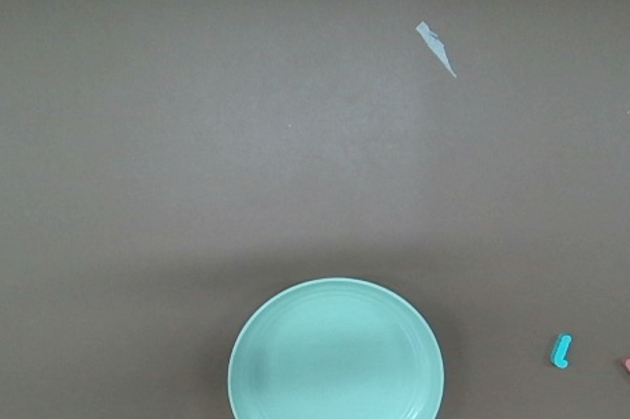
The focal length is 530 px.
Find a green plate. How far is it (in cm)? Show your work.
Pixel: (336, 376)
Edges: (228, 380), (443, 380)
Size in pixels = 443 − 228 = 215 px
Real size ≈ 19.6 cm
Depth = focal length × real size ÷ size in pixels = 530 × 19.6 ÷ 215 = 48.3 cm
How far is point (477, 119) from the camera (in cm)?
46.8
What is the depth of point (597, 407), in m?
0.52
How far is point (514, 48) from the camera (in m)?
0.46
